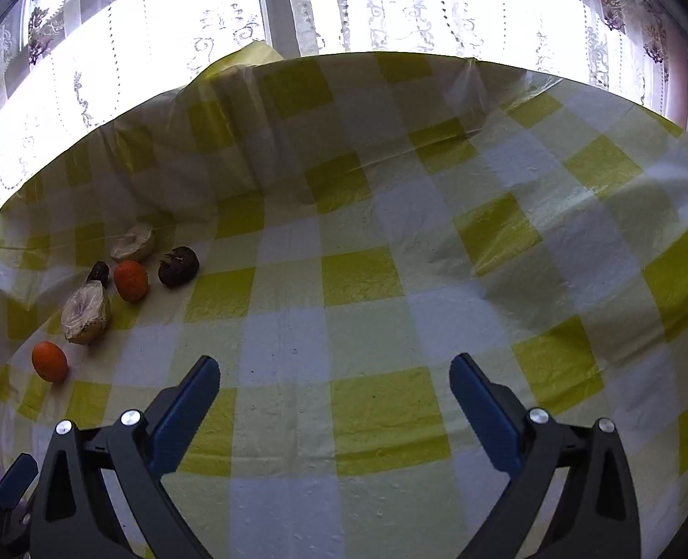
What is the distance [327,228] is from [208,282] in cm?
11.9

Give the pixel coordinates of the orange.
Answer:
(49, 361)

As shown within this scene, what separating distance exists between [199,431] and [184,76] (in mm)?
457

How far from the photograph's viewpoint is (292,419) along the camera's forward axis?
0.137 metres

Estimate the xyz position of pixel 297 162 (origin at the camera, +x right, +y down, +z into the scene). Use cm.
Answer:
(-4.7, -12.0, 26.9)

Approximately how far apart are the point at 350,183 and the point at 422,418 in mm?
223

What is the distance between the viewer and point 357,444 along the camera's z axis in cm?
12.4

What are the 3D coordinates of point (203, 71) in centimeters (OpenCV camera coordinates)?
(-14.3, -21.6, 20.5)

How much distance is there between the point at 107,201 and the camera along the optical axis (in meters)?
0.249

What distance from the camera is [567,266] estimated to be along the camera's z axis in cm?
14.7

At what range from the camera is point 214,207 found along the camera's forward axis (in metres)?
0.290

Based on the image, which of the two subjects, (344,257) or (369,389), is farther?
(344,257)

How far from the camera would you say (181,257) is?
22.5 cm

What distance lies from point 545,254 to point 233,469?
233mm

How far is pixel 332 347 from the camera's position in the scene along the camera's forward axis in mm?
170

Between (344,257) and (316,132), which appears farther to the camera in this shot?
(316,132)

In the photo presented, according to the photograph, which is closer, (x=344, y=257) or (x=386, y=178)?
(x=344, y=257)

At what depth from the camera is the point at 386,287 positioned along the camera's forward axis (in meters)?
0.202

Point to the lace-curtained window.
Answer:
(336, 20)
